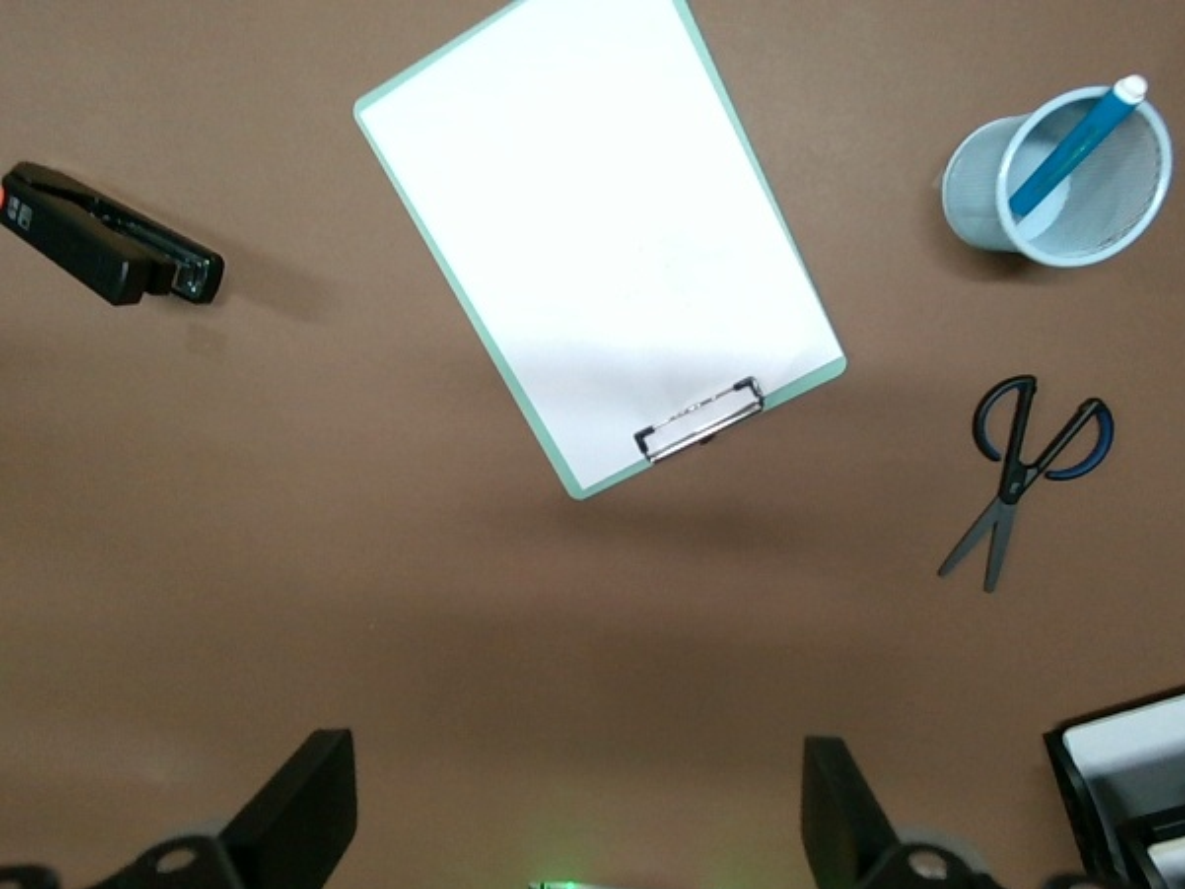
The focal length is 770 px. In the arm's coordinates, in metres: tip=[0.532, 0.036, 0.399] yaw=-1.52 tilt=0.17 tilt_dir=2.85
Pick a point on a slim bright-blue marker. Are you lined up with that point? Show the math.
Slim bright-blue marker: pixel (1079, 144)
Where the gripper would land: (646, 409)
Error right in the picture ≈ 0.236 m
Error up in the picture ≈ 0.161 m
Picture right, in the arm's axes = (cos(yaw), sin(yaw)) = (cos(-1.52), sin(-1.52)) = (0.051, -0.999)
Picture up, in the arm's axes = (-sin(yaw), cos(yaw)) = (0.999, 0.051)
Move = error right × picture right + error up × picture up = 0.236 × (0.051, -0.999) + 0.161 × (0.999, 0.051) = (0.173, -0.228) m
Target = tip + move = (0.532, 0.036) + (0.173, -0.228) = (0.705, -0.192) m
Length of the move = √(0.173² + (-0.228)²) = 0.286 m
Lined up (within 0.02 m)? 0.286 ≥ 0.02, so no
